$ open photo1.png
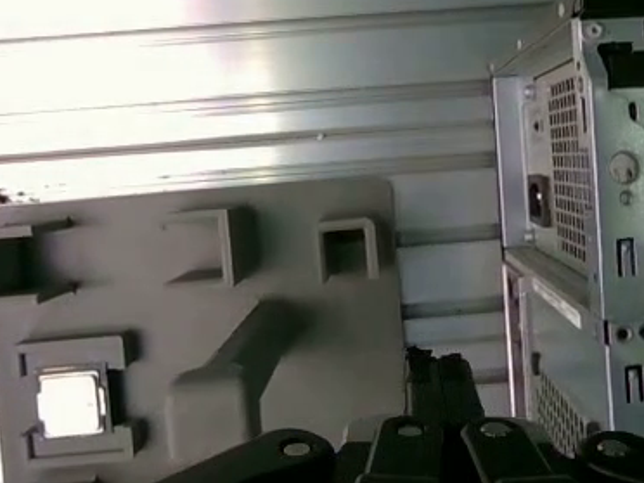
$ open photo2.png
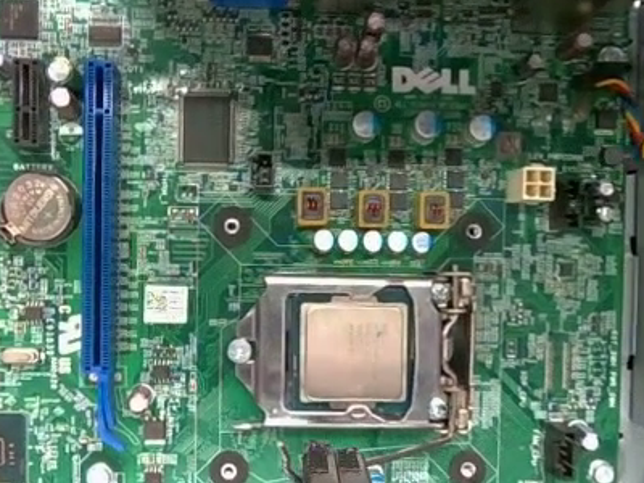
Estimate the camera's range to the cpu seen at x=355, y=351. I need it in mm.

Around 192 millimeters.

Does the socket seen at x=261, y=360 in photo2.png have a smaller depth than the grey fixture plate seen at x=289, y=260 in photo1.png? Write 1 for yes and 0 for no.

1

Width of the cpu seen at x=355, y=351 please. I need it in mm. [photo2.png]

Around 32 millimeters.

